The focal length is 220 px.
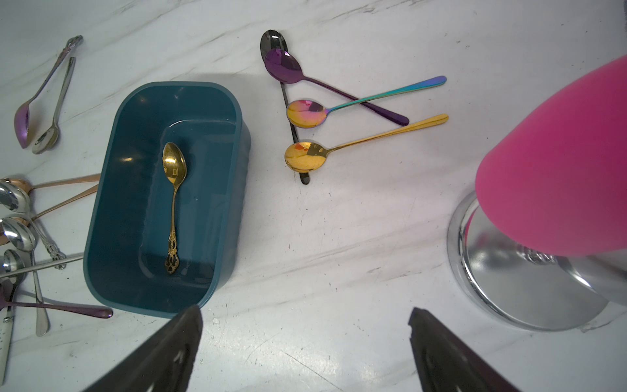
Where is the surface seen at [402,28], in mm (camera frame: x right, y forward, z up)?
(137, 304, 217)

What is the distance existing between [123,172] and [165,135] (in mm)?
75

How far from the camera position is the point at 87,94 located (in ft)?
1.197

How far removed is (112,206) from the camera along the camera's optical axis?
0.875 ft

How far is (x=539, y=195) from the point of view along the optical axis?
4.46 inches

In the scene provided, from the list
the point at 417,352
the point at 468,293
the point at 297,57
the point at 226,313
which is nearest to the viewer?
the point at 417,352

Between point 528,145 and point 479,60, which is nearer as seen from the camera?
point 528,145

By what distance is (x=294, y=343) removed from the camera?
262 millimetres

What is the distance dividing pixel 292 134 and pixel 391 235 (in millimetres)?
177

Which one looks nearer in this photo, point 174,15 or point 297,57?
point 297,57

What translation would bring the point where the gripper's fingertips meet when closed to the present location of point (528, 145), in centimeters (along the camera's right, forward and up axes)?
(11.6, 1.9, 7.5)

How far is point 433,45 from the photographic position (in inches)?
11.57

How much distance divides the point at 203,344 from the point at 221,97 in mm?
288

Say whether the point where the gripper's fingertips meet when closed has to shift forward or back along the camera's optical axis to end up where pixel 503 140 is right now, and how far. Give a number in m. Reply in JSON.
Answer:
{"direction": "forward", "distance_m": 0.046}

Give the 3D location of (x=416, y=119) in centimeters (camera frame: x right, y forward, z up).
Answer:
(14.5, 28.2, 9.2)

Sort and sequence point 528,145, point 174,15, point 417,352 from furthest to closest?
point 174,15, point 528,145, point 417,352

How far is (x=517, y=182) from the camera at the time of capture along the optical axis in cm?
12.2

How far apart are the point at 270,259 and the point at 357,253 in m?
0.110

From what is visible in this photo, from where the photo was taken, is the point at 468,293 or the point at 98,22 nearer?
the point at 468,293

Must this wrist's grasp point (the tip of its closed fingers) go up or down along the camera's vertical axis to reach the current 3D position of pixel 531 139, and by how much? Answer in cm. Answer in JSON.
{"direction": "up", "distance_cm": 7.8}

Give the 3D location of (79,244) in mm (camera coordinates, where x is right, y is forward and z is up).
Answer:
(-335, 325, -67)

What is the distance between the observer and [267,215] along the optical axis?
0.953ft

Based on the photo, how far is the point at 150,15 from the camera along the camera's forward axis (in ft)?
1.216

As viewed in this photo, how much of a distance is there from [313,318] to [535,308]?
0.737 feet

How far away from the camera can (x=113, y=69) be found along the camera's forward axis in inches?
14.38

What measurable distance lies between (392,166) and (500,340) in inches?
8.27

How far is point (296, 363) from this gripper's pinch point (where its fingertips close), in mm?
211
